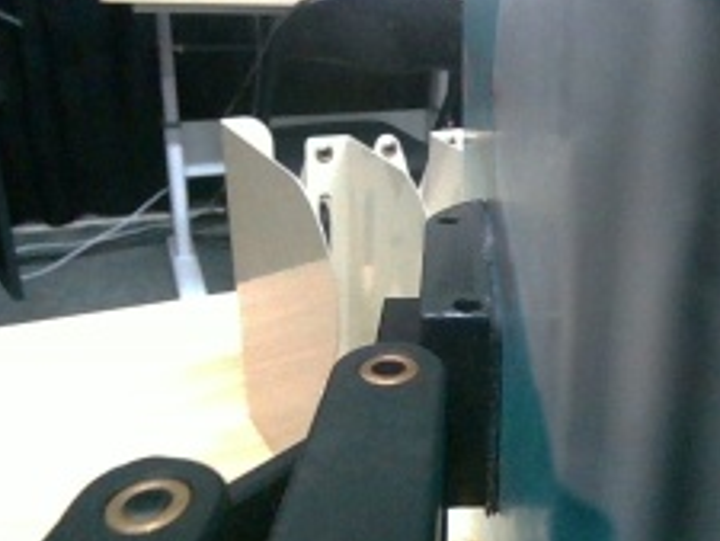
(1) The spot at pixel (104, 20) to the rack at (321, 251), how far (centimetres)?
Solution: About 193.6 centimetres, straight-line.
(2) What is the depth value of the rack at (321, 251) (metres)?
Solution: I'd say 0.249 metres.
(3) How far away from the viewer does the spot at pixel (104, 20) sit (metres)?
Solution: About 1.939 metres.
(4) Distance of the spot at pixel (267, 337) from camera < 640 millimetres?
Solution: Yes.
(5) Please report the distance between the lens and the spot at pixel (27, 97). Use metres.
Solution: 1.958 metres from the camera.
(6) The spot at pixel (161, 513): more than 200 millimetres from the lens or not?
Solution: No.
